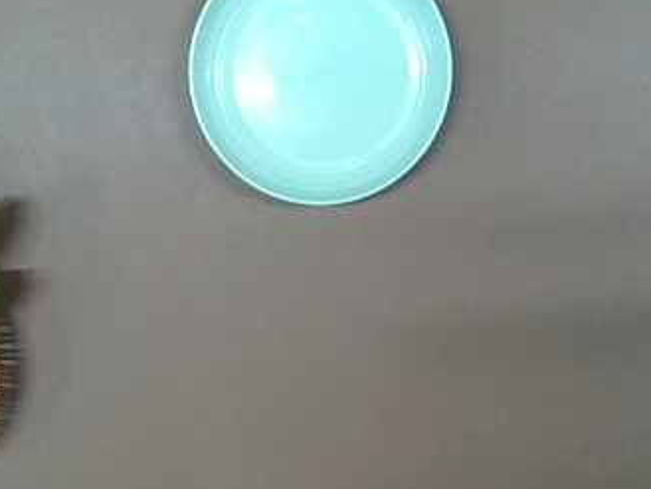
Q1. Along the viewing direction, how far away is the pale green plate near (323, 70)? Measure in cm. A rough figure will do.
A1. 60 cm

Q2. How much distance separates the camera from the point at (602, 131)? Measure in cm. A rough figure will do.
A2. 61 cm

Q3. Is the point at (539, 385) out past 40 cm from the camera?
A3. yes

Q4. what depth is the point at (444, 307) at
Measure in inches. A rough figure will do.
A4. 25 in

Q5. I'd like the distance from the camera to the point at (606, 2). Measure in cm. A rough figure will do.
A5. 60 cm

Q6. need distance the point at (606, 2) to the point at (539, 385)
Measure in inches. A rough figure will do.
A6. 12 in

